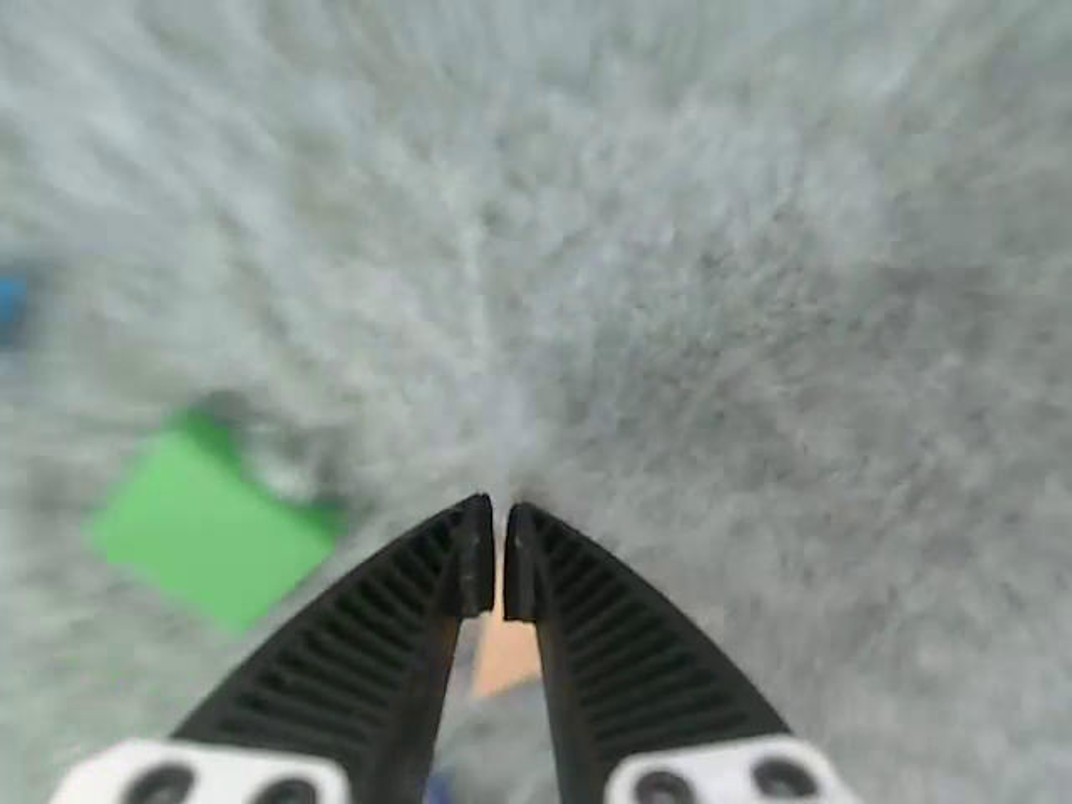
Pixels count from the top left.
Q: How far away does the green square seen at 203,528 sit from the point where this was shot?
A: 13.9 cm
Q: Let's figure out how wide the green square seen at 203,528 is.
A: 3.6 cm
